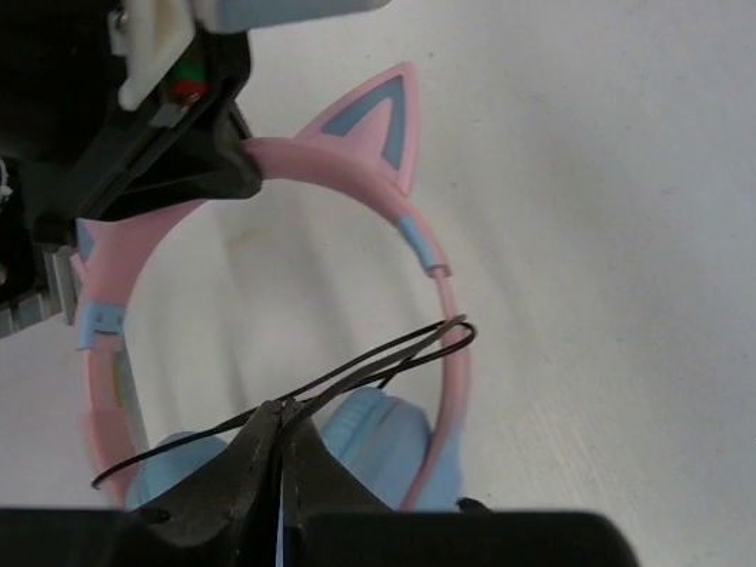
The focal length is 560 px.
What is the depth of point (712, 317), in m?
0.292
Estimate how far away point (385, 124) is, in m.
0.217
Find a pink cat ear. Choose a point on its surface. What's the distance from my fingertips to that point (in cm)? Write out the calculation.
Where the fingertips would meet: pixel (283, 413), depth ≈ 14.9 cm
Pink cat ear: pixel (372, 122), depth ≈ 21.8 cm
Ahead = object depth - fingertip depth = 21.8 - 14.9 = 6.9 cm
Right of the fingertips ≈ 3.2 cm
Down from the fingertips ≈ -10.6 cm
Straight-line distance = sqrt(ahead^2 + right^2 + down^2) = sqrt(6.9^2 + 3.2^2 + (-10.6)^2) = 13.0 cm
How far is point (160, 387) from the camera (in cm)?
38.2
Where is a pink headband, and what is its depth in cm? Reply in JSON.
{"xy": [356, 150], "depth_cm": 22.0}
